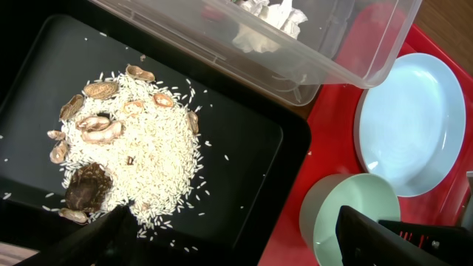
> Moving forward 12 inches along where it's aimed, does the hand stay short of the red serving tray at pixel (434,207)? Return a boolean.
False
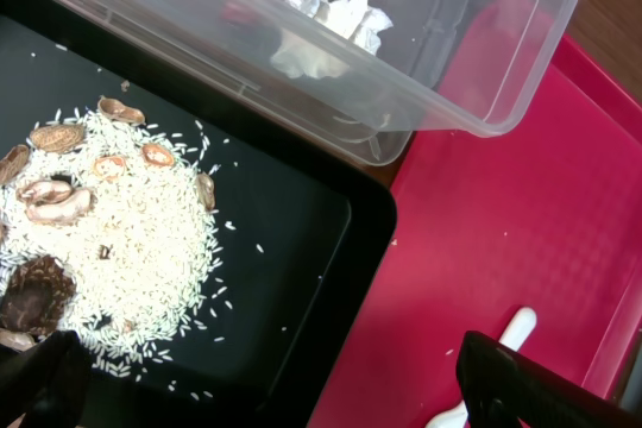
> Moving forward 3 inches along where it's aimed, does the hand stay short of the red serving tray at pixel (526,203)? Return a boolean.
True
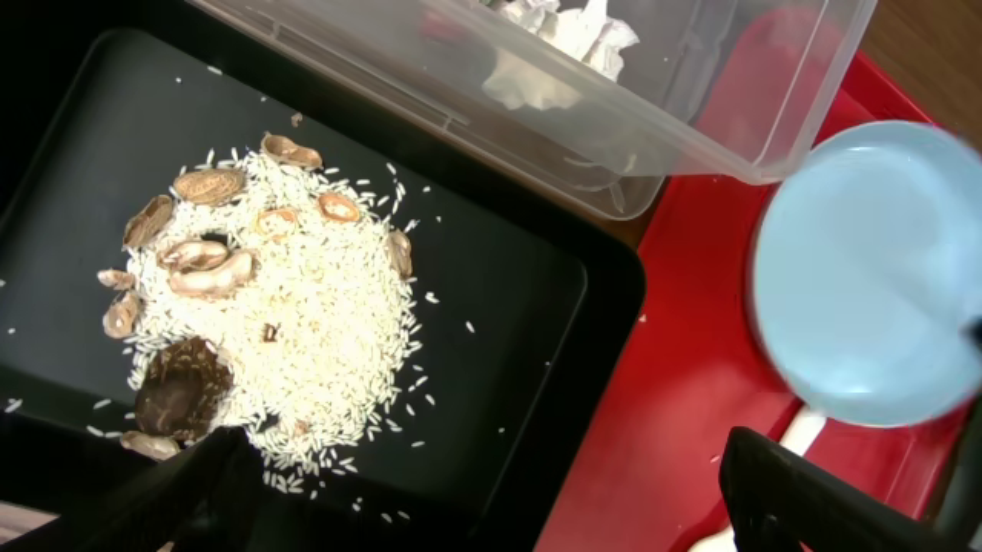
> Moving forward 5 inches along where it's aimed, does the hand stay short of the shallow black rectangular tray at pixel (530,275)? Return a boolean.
True
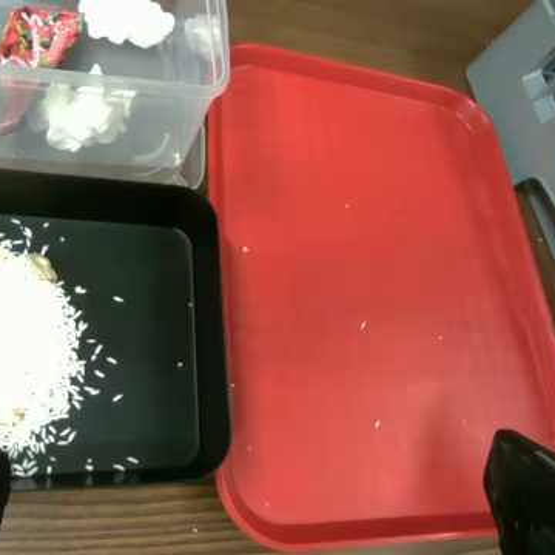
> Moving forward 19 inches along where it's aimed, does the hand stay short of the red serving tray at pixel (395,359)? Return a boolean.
False
